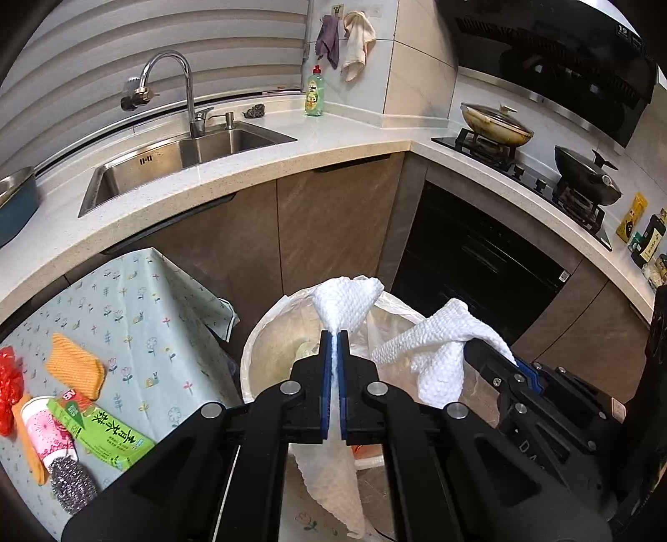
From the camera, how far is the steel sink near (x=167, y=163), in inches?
About 27.1 in.
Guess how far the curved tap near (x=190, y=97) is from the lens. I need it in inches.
It's 23.1 in away.
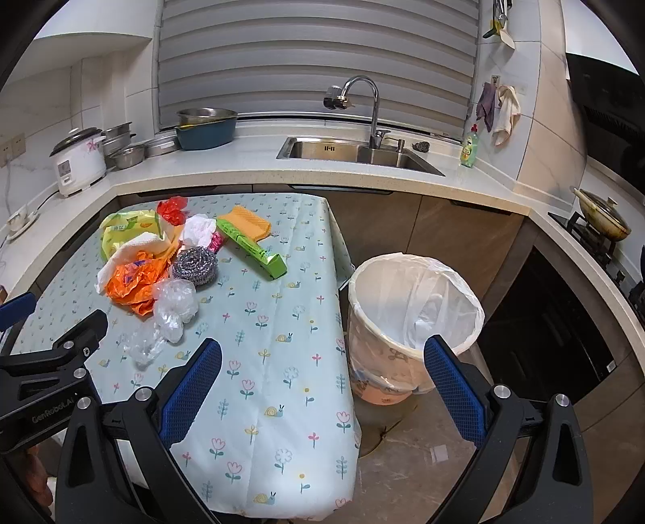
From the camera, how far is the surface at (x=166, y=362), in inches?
About 10.0 in.
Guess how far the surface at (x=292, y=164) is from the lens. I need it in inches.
It's 25.9 in away.
